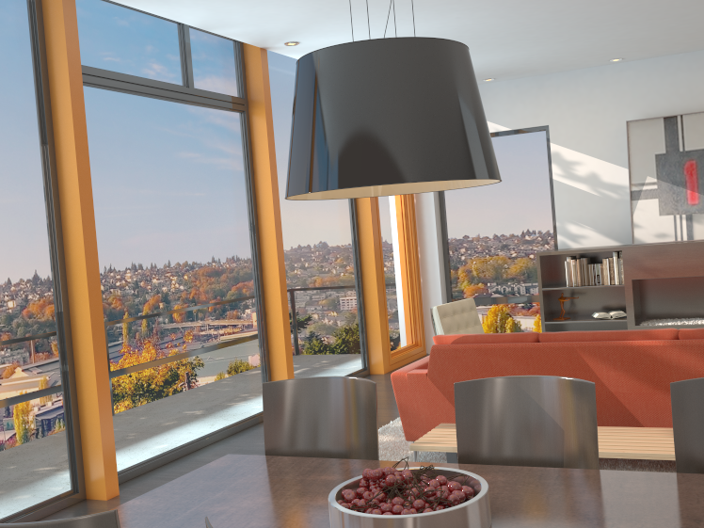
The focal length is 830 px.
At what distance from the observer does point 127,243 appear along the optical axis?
5.77m

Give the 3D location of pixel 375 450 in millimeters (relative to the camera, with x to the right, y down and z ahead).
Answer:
(82, 661, 2969)

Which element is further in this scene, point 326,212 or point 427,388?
point 326,212

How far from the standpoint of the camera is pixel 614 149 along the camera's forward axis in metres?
9.09

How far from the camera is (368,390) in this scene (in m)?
3.03

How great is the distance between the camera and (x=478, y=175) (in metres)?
1.98

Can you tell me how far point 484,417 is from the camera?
2.85 meters

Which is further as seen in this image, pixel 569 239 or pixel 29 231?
pixel 569 239

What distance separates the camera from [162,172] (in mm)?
6139

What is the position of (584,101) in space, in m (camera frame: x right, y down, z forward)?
(2.60, -1.81, 9.20)

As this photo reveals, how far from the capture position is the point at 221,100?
6.81m

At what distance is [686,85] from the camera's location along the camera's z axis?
872 cm

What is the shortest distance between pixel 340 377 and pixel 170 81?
3.84m

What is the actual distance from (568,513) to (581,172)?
7.53m

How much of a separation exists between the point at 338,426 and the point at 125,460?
9.74 feet

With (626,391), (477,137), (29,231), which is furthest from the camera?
(29,231)

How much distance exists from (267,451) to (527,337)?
214cm

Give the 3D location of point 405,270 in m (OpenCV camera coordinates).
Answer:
(0.63, 0.08, 9.87)

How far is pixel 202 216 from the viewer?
21.5 ft

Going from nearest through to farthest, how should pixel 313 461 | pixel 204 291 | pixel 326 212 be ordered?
1. pixel 313 461
2. pixel 204 291
3. pixel 326 212

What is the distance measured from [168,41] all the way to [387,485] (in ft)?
16.0

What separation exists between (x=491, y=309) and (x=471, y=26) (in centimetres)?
400
